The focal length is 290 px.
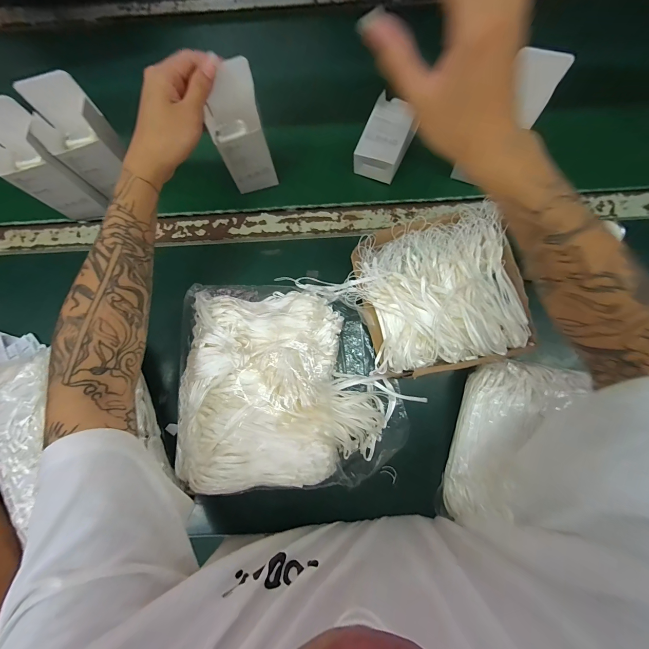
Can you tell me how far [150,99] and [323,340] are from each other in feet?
1.040

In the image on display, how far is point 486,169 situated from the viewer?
249 mm

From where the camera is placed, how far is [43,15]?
0.534m

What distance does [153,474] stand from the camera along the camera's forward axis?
26.9 cm

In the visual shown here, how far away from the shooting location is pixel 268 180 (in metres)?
0.457

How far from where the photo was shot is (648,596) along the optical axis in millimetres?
156

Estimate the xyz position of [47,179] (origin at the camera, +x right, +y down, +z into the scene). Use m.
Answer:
(-0.364, -0.190, 0.384)

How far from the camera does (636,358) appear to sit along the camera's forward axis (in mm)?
234

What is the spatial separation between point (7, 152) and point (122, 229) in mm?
230

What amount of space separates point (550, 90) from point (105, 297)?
1.708 ft

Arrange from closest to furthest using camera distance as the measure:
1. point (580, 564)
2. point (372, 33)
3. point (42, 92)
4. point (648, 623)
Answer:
point (648, 623) → point (580, 564) → point (372, 33) → point (42, 92)

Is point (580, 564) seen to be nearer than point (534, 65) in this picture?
Yes

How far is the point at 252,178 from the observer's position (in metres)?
0.442

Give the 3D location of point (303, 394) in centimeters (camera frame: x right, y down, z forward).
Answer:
(-2.4, 8.0, 33.5)

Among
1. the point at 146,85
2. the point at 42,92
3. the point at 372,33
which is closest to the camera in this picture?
the point at 372,33

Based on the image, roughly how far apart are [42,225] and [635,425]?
74.9 centimetres

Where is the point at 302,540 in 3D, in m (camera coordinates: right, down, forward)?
(-0.023, 0.221, 0.299)

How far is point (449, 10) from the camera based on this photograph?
191 mm

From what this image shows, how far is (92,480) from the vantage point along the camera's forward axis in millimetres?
224

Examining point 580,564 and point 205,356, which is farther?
point 205,356

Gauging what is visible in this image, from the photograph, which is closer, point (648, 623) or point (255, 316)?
point (648, 623)

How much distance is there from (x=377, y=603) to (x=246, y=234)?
0.440m

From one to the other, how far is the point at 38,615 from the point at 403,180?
0.605 metres
